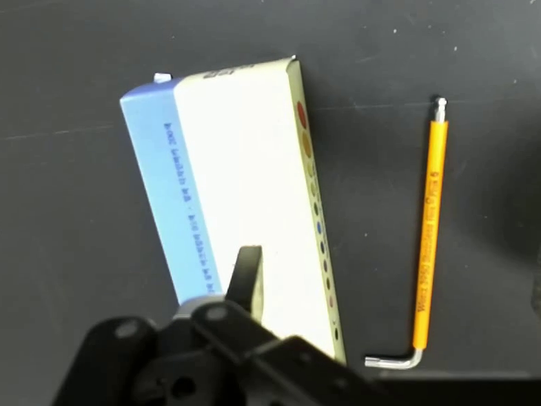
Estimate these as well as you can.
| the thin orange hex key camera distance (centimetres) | 25.6 |
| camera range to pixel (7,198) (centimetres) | 29.6 |
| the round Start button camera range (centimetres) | not in this picture |
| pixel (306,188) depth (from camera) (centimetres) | 22.0 |
